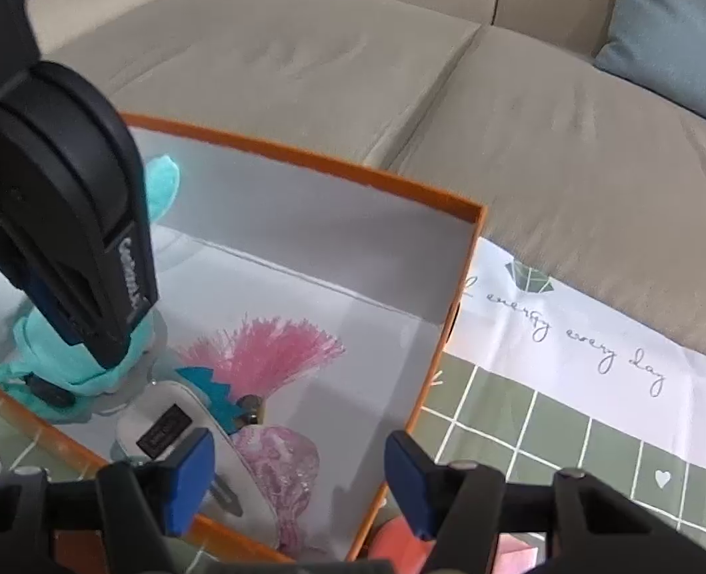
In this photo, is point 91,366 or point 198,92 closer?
point 91,366

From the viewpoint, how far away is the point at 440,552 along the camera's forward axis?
6.9 cm

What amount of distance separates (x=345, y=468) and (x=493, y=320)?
158mm

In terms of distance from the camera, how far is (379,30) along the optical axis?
71.8cm

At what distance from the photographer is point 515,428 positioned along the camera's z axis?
305 millimetres

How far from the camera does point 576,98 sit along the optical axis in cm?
59.6

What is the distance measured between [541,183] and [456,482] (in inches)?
17.08

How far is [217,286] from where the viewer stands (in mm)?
364

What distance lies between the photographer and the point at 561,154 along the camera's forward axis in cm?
50.4

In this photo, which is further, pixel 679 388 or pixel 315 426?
pixel 679 388

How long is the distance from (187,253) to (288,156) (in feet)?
0.46

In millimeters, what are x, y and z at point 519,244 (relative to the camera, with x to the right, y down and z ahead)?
(150, -39, 432)

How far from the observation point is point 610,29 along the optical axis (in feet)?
2.21

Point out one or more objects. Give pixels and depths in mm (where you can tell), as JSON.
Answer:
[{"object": "white underside", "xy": [181, 426]}, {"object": "pink patterned pouch", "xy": [275, 466], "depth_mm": 254}, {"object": "pink tassel", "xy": [269, 346], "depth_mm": 331}, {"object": "beige sofa", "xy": [309, 46], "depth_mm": 655}, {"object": "teal round plush", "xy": [61, 360], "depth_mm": 269}, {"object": "green checked cloth", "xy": [643, 445], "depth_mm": 298}]

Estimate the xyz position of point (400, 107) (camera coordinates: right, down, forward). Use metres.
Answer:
(0.059, -0.211, 0.563)

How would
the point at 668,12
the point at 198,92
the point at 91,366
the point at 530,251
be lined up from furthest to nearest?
the point at 668,12
the point at 198,92
the point at 530,251
the point at 91,366

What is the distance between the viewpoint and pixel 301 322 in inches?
13.67

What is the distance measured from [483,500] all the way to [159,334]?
292 millimetres
